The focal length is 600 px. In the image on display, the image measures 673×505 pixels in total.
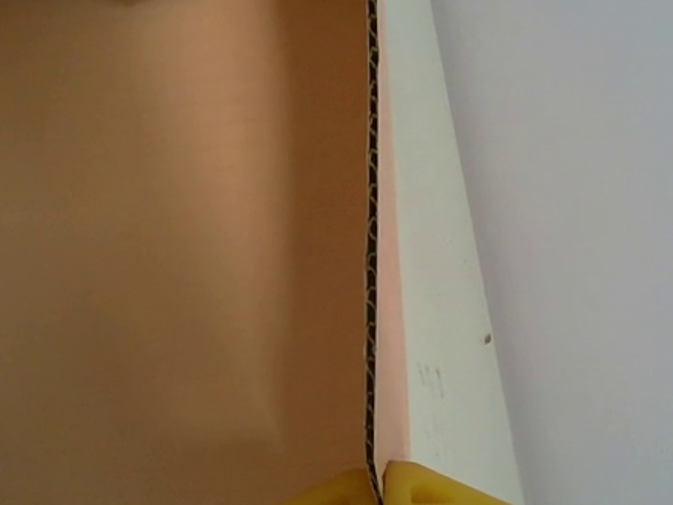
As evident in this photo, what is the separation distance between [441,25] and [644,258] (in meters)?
0.223

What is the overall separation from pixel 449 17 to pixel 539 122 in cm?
10.1

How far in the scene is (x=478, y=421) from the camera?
0.436 m

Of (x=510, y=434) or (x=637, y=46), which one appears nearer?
(x=637, y=46)

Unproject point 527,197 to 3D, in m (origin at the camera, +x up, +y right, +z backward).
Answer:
(0.041, 0.143, -0.441)

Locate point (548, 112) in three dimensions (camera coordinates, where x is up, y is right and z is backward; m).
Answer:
(0.100, 0.151, -0.418)

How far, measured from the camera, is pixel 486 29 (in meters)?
0.424

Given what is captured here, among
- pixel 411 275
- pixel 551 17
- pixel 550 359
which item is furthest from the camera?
pixel 550 359

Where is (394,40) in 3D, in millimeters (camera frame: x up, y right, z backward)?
(130, 36, -366)

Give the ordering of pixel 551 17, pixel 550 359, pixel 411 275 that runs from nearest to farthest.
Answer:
pixel 411 275
pixel 551 17
pixel 550 359

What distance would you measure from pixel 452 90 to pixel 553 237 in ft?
0.437

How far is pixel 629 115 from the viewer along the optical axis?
39.3 centimetres

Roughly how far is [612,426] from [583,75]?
26.9 cm

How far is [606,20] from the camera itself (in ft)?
1.263

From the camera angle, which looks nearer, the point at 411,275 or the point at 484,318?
the point at 411,275

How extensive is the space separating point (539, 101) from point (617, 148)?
63 millimetres

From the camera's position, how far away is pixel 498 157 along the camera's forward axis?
0.444 meters

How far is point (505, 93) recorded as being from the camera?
1.406 ft

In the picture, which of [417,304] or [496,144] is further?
[496,144]

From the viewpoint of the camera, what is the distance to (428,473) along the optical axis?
0.085 meters

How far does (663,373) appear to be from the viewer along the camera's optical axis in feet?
1.396

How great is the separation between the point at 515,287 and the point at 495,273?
0.74 inches

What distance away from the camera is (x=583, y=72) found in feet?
1.311
